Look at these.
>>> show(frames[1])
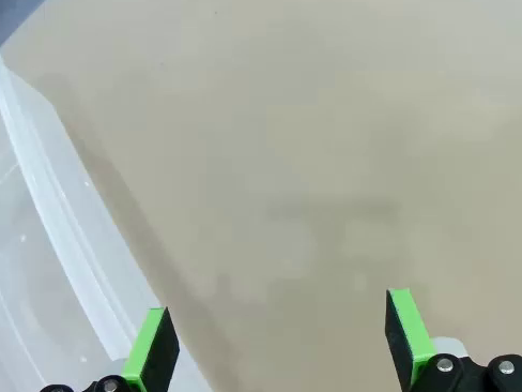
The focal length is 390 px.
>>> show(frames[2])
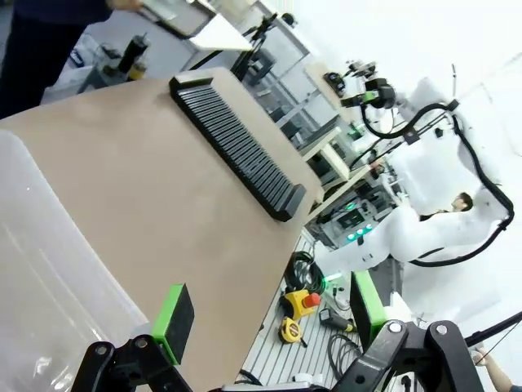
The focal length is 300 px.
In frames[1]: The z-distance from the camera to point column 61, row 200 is 18.7 centimetres.
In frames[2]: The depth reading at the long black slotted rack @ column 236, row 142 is 79.8 centimetres.
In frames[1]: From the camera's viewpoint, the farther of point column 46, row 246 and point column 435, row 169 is point column 46, row 246.
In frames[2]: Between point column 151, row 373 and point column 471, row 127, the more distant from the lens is point column 471, row 127.
